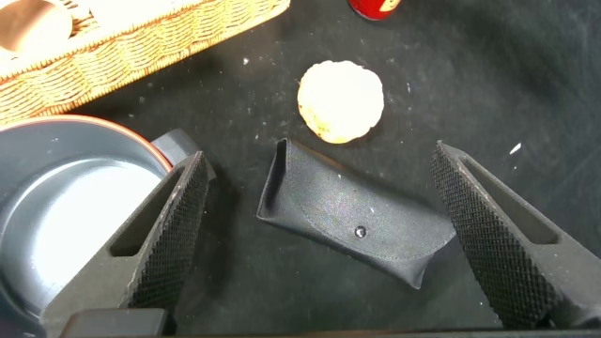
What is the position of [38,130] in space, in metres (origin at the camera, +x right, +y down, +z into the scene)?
(-0.160, -0.023, 0.188)

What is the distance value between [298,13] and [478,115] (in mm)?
233

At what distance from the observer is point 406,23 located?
355mm

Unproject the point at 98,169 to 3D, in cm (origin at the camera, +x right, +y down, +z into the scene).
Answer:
(-15.7, 0.1, 24.1)

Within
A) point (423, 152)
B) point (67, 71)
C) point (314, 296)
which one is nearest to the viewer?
point (67, 71)

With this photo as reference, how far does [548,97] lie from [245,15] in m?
0.383

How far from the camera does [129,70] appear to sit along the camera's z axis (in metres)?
0.251

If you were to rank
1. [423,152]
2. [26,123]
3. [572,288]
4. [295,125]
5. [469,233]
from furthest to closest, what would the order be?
[423,152] → [295,125] → [26,123] → [469,233] → [572,288]

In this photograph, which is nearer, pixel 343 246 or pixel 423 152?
pixel 343 246

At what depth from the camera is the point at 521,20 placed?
0.405 meters

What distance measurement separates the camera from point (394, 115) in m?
0.319

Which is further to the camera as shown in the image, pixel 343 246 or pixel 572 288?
pixel 343 246

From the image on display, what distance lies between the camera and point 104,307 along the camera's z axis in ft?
0.206

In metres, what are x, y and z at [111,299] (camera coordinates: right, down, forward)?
(-0.039, 0.028, 0.064)

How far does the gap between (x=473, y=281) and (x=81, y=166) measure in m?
0.364

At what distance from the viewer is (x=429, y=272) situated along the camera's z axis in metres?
0.284

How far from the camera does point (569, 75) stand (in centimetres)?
39.8

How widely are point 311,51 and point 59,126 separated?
22.9 cm

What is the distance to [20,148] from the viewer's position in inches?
7.67

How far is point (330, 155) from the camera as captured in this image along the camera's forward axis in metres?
0.291

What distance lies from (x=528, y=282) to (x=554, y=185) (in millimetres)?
368

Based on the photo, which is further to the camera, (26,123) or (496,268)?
(26,123)

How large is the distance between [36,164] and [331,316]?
0.255m
